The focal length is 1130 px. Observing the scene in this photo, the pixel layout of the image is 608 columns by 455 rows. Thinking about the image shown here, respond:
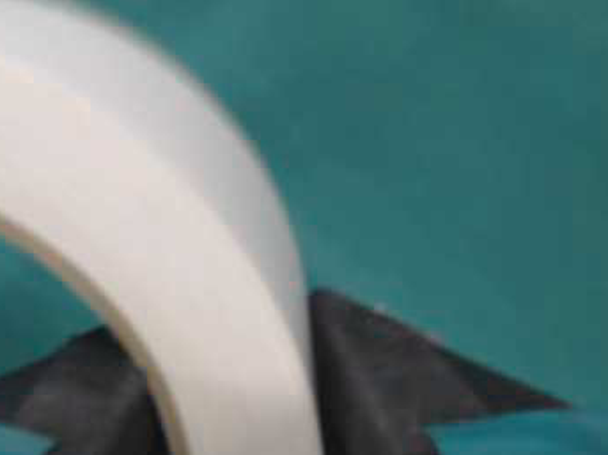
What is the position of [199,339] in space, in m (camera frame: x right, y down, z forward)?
(-0.011, 0.011, 0.116)

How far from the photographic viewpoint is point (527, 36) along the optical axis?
343 mm

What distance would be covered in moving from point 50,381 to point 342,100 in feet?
0.83

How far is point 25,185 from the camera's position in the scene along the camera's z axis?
10.8 cm

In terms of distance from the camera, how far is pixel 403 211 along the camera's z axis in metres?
0.35

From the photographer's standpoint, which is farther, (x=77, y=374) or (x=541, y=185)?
(x=541, y=185)

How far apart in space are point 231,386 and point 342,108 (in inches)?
9.52

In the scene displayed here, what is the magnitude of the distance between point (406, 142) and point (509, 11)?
0.05 m

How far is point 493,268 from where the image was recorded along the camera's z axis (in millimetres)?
349

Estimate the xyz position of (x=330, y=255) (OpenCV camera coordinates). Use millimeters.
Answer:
(8, 9, 356)

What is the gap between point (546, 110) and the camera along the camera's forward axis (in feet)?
1.13

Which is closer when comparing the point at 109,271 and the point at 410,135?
the point at 109,271

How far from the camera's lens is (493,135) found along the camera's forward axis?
34.6cm

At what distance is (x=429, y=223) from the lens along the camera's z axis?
0.35 metres

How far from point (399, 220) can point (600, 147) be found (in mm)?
61

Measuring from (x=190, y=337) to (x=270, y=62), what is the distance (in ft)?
0.82

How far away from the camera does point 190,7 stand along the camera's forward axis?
1.169 feet

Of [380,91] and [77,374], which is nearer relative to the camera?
[77,374]

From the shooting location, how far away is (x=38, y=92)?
0.11m

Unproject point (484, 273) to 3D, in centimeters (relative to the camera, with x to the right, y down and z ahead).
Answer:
(5.4, 1.4, 34.9)
